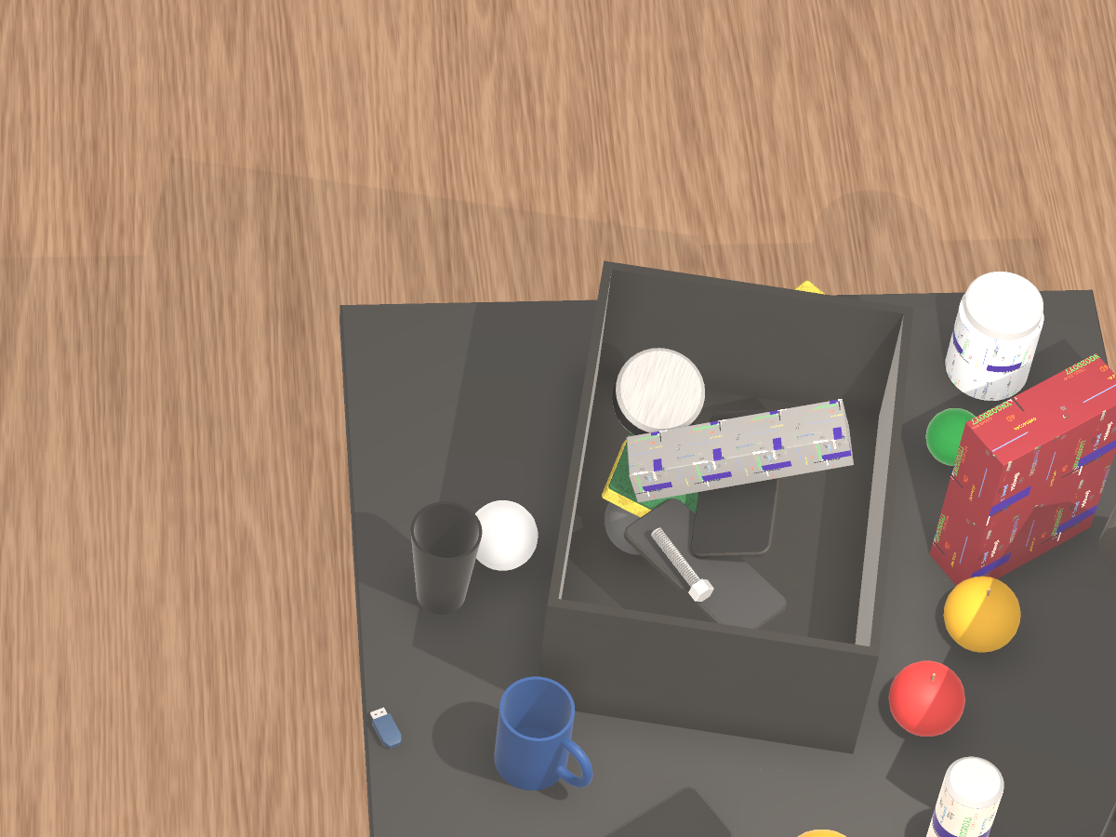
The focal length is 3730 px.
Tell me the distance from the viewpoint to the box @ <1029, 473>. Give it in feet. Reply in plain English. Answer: Somewhere near 11.3 feet.
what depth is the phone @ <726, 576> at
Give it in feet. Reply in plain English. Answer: Approximately 11.4 feet.
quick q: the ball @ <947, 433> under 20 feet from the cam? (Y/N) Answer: Y
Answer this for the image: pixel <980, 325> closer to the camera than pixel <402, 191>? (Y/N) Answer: Y
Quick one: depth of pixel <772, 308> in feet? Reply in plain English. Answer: About 11.8 feet.
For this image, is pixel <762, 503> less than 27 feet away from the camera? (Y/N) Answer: Y
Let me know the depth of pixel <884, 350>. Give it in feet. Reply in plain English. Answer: Its depth is about 11.9 feet.
